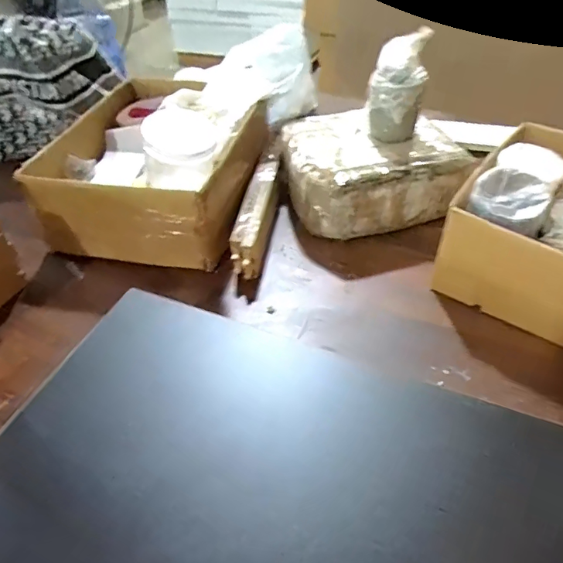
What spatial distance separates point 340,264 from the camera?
2.069 feet

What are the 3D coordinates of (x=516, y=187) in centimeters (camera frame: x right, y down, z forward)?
(24.6, -9.9, 49.7)

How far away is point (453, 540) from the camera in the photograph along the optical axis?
455 mm

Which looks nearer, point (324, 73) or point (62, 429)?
point (62, 429)

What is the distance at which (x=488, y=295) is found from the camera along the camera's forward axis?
1.763 feet

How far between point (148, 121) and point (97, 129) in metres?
0.21

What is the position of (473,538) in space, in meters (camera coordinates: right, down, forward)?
(0.181, 0.243, 0.447)

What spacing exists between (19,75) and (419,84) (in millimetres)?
562

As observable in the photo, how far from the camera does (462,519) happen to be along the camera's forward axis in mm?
460

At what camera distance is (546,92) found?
1.33 meters

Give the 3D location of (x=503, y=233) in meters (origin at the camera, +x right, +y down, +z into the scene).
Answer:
(0.226, -0.049, 0.483)

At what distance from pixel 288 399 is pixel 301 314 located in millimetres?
105

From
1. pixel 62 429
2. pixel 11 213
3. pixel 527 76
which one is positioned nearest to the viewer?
pixel 62 429

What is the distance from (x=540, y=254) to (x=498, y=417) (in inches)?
6.58

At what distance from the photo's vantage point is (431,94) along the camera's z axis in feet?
4.51

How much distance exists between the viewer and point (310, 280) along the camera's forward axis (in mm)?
611

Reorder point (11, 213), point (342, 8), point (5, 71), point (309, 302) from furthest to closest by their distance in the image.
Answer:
point (342, 8), point (11, 213), point (5, 71), point (309, 302)

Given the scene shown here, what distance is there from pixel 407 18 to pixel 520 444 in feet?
4.96

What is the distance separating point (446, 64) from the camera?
133.5cm

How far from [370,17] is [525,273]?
4.482 ft

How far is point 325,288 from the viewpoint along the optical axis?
0.60 meters

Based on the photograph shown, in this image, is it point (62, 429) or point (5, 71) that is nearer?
point (62, 429)
